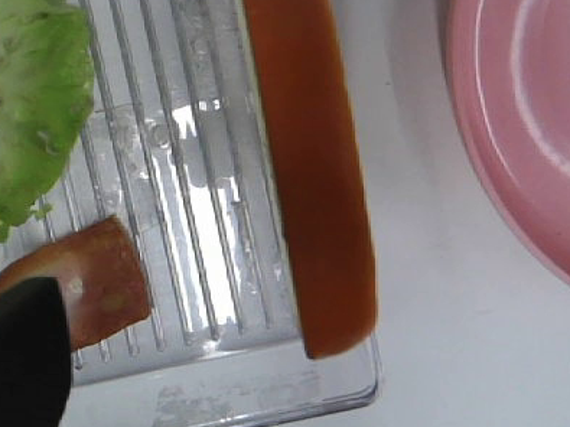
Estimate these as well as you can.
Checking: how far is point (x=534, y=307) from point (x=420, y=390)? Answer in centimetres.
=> 5.8
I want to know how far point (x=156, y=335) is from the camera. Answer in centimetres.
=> 29.7
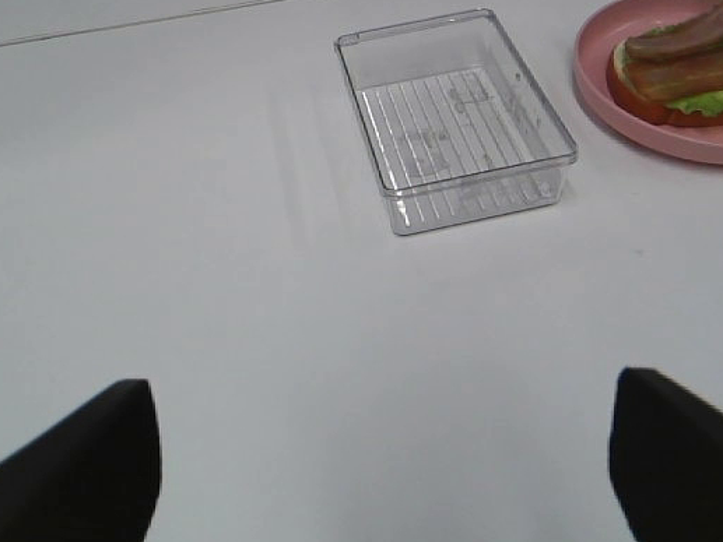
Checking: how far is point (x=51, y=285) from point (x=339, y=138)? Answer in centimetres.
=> 23.4
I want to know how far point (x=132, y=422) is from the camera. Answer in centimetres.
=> 11.0
